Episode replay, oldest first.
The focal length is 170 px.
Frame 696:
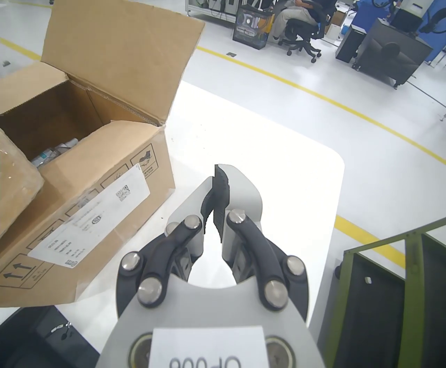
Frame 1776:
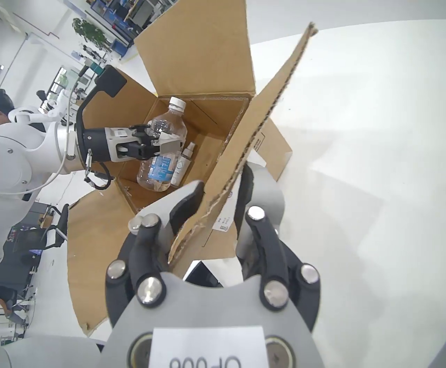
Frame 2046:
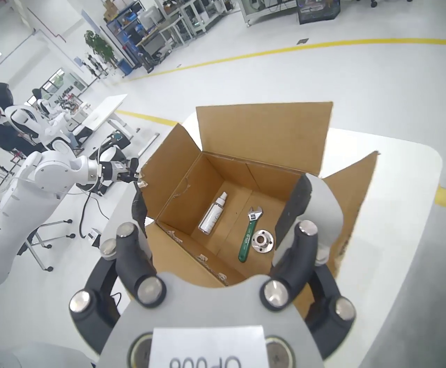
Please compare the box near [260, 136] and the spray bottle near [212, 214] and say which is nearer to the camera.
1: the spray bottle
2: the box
2

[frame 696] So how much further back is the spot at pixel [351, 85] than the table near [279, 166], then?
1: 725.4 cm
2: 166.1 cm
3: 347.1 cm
2

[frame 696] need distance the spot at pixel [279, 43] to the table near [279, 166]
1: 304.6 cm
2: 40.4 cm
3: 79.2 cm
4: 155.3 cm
1

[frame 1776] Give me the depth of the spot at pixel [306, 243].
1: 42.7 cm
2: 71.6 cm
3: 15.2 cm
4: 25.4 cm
4

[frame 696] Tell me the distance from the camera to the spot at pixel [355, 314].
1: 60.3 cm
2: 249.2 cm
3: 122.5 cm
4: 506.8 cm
1

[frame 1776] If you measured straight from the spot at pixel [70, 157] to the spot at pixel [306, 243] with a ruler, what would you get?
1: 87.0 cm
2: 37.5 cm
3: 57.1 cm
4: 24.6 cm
2

